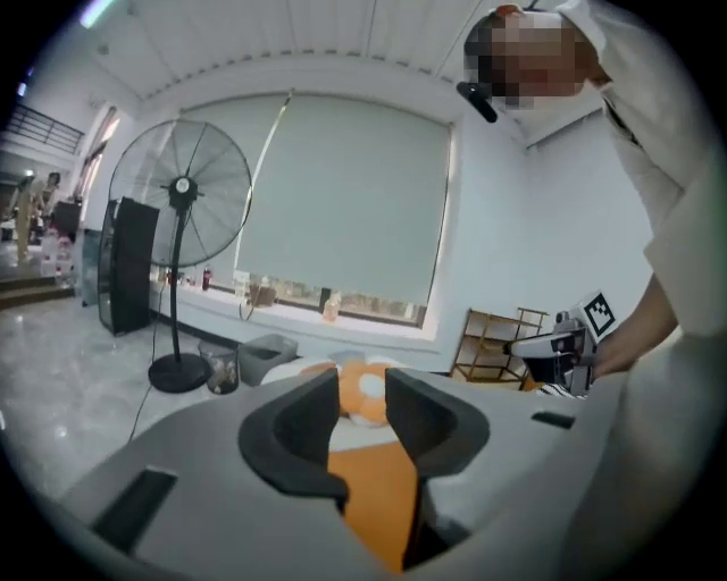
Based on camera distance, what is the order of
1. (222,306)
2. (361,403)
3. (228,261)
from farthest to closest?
1. (228,261)
2. (222,306)
3. (361,403)

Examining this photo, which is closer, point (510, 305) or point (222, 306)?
point (222, 306)

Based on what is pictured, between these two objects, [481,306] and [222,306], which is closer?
[222,306]

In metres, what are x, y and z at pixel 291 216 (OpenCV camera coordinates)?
(-0.561, -0.591, 1.308)

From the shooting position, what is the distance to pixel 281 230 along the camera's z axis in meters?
1.309

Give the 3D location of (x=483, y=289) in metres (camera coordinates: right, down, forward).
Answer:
(1.070, 0.020, 1.302)

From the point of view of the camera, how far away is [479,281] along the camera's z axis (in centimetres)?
129.4

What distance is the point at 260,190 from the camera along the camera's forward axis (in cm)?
126.1

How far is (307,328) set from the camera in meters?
1.164

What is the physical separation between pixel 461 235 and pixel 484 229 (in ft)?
0.896

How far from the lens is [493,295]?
1.317 meters

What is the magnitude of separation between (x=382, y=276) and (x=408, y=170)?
101.0cm

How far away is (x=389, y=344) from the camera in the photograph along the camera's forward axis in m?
1.227

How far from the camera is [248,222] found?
1.274 metres

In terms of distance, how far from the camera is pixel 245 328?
1116mm

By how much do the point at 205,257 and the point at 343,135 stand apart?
1.527 meters

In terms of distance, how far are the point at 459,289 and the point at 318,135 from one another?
1.857 meters
